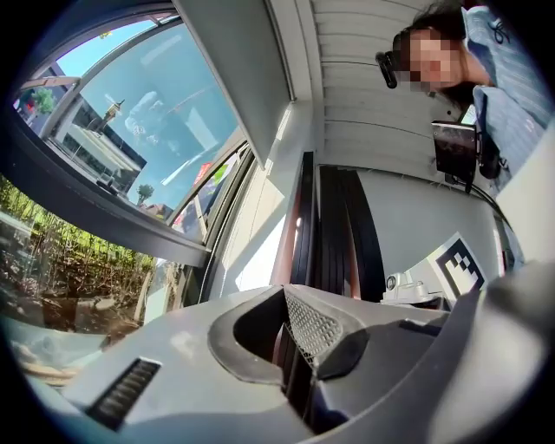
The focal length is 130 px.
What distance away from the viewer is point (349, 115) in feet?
4.25

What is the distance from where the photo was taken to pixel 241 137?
0.80m

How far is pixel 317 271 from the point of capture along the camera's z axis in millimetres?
584

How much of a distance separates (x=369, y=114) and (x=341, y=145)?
0.60 meters

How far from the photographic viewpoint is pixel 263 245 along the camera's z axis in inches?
20.58

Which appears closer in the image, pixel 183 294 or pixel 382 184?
pixel 183 294

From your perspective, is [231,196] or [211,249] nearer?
[211,249]

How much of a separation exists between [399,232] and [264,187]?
1.90 meters

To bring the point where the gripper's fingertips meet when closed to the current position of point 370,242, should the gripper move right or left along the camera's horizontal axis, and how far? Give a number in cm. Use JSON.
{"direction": "right", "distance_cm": 44.6}

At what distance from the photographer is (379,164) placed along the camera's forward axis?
5.677 ft

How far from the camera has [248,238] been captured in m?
0.55

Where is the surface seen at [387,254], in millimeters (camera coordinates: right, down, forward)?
(1360, 423, 1378)

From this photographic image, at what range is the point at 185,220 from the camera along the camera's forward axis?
639 millimetres

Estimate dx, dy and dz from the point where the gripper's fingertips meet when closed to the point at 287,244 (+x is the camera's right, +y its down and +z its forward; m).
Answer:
(0.022, 0.045, 0.452)

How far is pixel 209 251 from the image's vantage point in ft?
1.68

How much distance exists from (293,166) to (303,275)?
1.795 feet

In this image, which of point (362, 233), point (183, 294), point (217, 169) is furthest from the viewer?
point (217, 169)

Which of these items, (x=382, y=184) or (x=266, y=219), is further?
(x=382, y=184)

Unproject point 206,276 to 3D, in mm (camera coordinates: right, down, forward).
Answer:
(-311, 231, 487)

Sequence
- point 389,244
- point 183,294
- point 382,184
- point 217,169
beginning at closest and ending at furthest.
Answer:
point 183,294, point 217,169, point 389,244, point 382,184

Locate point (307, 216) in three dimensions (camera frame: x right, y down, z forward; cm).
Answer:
(12.5, -2.4, 60.4)

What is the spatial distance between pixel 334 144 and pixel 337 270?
1.91 meters

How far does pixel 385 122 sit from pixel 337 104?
672 mm

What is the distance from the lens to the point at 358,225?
634mm

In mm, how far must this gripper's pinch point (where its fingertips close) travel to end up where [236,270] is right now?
461

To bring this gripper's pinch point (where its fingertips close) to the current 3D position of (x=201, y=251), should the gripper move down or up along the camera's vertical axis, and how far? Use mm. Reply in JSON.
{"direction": "down", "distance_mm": 69}

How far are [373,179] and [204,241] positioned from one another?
234.4 cm
